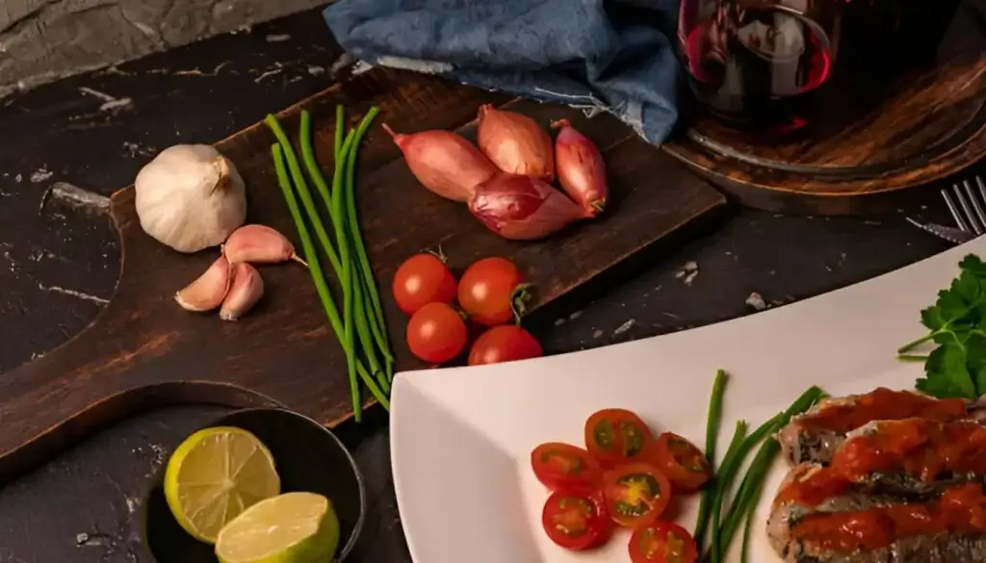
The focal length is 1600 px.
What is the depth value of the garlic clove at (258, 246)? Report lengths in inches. About 29.3 inches
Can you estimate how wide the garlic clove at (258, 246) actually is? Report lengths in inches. About 0.7 inches
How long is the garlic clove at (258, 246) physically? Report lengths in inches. About 1.5 inches
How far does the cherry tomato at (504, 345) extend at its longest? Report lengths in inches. About 1.2 inches
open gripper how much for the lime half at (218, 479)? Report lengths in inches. About 1.8 inches
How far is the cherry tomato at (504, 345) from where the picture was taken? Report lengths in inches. About 27.6 inches
